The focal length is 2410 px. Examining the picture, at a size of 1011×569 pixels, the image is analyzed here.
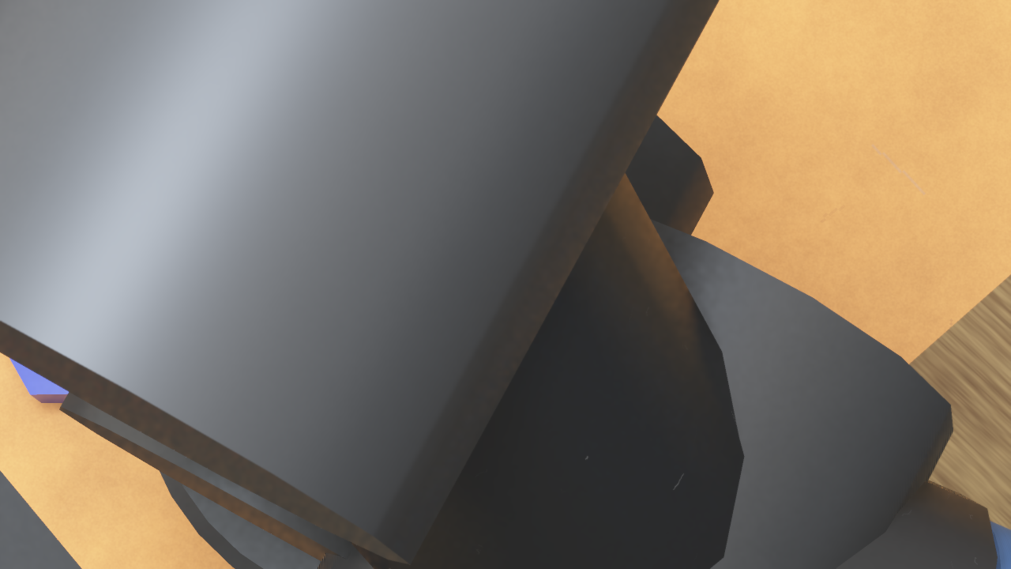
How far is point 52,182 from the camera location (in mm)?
332

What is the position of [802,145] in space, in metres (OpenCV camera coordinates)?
(0.083, -0.039, 0.672)

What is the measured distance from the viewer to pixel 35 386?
641 millimetres

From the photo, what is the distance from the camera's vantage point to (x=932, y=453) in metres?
0.506

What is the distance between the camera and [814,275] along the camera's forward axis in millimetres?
665

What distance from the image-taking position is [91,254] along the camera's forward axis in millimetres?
331

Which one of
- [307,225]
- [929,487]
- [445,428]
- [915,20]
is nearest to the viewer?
[307,225]

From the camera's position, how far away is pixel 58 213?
0.332 m

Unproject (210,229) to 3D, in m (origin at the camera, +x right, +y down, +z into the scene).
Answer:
(-0.041, -0.008, 0.331)

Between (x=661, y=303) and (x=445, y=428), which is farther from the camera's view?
(x=661, y=303)

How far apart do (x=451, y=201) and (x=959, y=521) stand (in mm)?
201

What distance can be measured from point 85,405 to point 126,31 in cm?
18.8

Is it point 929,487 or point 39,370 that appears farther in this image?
point 929,487

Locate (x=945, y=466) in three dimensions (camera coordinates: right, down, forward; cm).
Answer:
(28.6, 11.8, 156.6)

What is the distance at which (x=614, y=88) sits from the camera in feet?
1.194

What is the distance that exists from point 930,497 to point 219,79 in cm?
23.0

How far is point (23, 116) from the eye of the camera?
0.339 metres

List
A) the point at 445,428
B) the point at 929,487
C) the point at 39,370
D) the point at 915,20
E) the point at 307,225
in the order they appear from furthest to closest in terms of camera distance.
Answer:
the point at 915,20 > the point at 929,487 > the point at 39,370 > the point at 445,428 > the point at 307,225

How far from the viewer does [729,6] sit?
679 mm

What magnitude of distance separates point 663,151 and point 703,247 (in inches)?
1.96

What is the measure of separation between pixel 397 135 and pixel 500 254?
2.7 cm

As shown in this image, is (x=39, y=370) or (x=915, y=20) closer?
(x=39, y=370)

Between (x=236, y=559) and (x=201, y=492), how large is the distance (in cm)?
4.9
